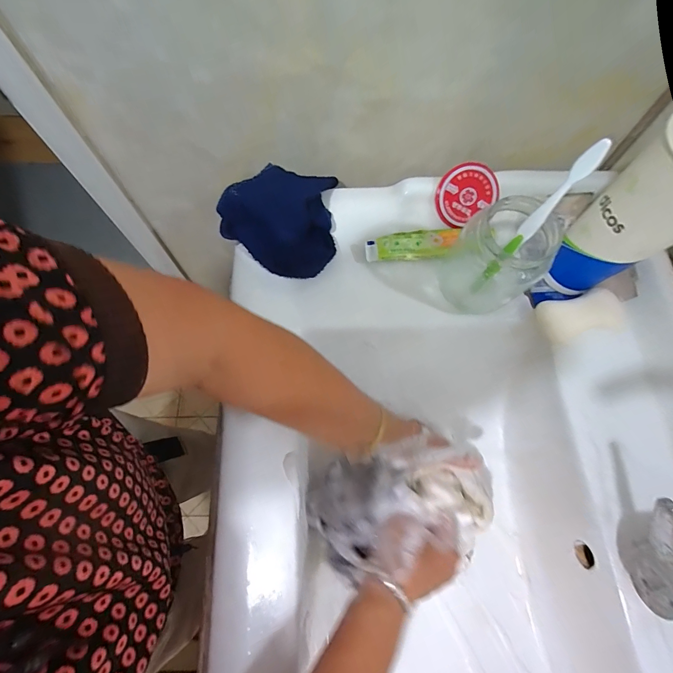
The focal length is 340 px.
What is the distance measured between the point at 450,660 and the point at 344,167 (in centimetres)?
59.4

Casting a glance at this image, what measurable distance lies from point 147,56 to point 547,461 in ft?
2.006

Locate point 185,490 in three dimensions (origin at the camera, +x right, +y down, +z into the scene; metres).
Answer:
(-0.259, 0.265, 0.590)

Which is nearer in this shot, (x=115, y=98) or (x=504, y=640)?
(x=115, y=98)

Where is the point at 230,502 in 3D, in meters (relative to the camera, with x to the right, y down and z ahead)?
(-0.091, 0.141, 0.293)

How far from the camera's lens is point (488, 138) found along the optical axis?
394 mm

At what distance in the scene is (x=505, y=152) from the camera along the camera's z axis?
408 mm

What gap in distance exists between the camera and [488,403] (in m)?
0.446

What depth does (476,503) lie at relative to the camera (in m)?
0.368

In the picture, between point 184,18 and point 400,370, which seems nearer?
point 184,18

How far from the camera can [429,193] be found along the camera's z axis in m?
0.400

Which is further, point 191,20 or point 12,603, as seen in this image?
point 191,20

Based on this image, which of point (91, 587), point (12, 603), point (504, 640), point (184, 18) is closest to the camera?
point (12, 603)

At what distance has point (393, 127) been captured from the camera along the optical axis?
0.381m

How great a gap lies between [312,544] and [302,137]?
464mm

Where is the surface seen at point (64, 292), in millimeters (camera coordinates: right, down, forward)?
(-127, -21, 160)

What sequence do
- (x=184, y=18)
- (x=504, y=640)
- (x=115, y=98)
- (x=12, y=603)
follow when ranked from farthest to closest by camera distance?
(x=504, y=640), (x=115, y=98), (x=184, y=18), (x=12, y=603)

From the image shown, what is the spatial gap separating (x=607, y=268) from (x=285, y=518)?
39.2cm

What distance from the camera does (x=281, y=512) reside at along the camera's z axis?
30.0cm

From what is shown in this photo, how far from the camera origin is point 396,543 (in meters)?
0.291

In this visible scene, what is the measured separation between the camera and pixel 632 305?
0.380 m

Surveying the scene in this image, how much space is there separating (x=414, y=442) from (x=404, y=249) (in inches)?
8.39

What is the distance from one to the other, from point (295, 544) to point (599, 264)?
39.1 cm
